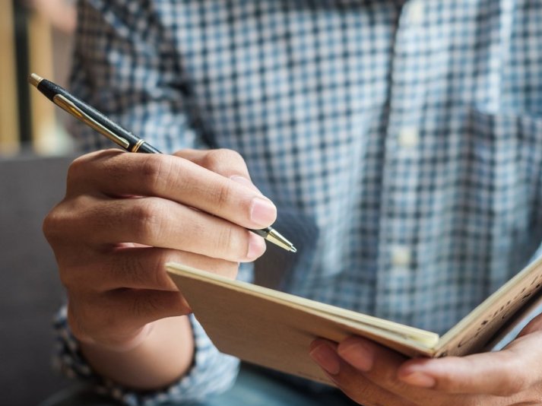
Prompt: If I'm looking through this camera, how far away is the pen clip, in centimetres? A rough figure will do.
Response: Looking through the camera, the pen clip is about 49 cm away.

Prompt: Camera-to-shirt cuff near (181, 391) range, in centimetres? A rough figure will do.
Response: The distance from the camera to the shirt cuff near (181, 391) is 63 cm.

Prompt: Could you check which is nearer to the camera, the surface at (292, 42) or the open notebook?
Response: Looking at the surface at (292, 42) and the open notebook, the camera sits closer to the open notebook.

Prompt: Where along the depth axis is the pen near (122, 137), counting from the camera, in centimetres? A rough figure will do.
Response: From the viewpoint of this photo, the pen near (122, 137) is 50 cm away.

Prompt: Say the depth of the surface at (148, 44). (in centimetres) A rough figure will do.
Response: Seen from the camera, the surface at (148, 44) lies at a depth of 68 cm.

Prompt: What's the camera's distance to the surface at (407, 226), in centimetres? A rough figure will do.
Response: The surface at (407, 226) lies at roughly 70 cm from the camera.

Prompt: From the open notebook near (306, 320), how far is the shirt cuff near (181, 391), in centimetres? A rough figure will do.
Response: The 3D distance between the open notebook near (306, 320) and the shirt cuff near (181, 391) comes to 22 cm.

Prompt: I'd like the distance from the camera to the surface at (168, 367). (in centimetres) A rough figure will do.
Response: The estimated depth of the surface at (168, 367) from the camera is 62 cm.

